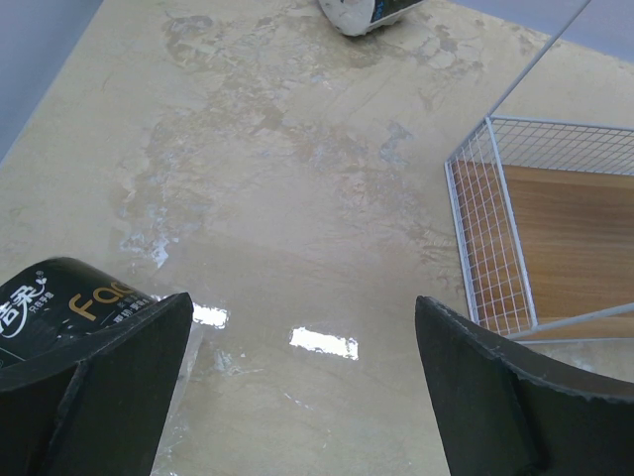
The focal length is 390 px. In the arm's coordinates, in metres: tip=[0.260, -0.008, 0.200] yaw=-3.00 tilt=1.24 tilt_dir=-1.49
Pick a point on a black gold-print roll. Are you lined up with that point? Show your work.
Black gold-print roll: at (59, 302)
Where the gripper would land if it went straight down: (272, 356)
Error right in the picture ≈ -0.127 m
Error up in the picture ≈ 0.017 m
Picture right, in the arm's axes = (cos(yaw), sin(yaw)) = (cos(-3.00), sin(-3.00)) = (-0.990, -0.141)
Picture up, in the arm's axes = (-sin(yaw), cos(yaw)) = (0.141, -0.990)
Move = error right * picture right + error up * picture up = -0.127 * (-0.990, -0.141) + 0.017 * (0.141, -0.990) = (0.128, 0.001) m
New position = tip + move = (0.260, -0.008) + (0.128, 0.001) = (0.388, -0.007) m
Distance to move = sqrt(0.128^2 + 0.001^2) = 0.128 m
Lined up (within 0.02 m)? 0.128 >= 0.02, so no
